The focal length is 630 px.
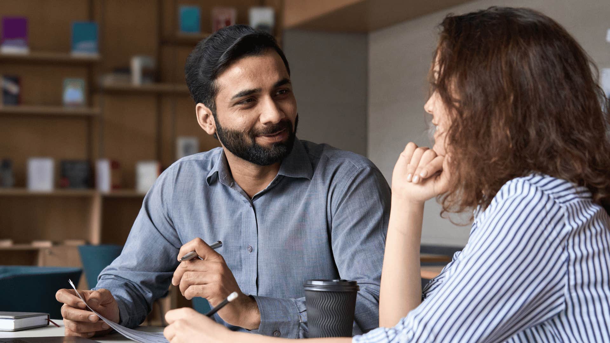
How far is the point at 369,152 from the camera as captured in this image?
5.87 m

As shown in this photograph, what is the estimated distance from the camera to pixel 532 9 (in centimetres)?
111

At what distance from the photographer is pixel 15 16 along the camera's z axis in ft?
17.5

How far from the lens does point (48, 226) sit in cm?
554

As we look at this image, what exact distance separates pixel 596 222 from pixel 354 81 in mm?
4994

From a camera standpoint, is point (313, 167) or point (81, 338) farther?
point (313, 167)

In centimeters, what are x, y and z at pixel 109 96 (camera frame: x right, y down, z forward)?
(-178, -68, 570)

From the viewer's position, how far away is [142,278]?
1756 mm

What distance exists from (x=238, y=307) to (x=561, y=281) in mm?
678

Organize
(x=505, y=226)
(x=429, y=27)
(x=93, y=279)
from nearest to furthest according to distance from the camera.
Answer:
(x=505, y=226)
(x=93, y=279)
(x=429, y=27)

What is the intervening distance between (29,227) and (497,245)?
5322mm

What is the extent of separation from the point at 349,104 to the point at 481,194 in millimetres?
4837

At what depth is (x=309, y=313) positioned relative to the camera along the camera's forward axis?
1113 millimetres

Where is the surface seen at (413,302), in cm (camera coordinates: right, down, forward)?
(21, 26, 124)

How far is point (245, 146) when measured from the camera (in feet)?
5.74

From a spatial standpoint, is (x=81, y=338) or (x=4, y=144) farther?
(x=4, y=144)

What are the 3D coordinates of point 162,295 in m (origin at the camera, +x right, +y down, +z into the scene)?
(-0.42, 0.37, 1.86)

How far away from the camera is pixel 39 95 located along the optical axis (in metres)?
5.50

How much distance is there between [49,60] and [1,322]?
441 centimetres

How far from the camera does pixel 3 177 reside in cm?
527

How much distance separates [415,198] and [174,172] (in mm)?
909

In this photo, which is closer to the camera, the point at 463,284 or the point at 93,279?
the point at 463,284

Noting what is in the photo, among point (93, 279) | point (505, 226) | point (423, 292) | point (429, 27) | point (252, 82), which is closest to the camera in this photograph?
point (505, 226)
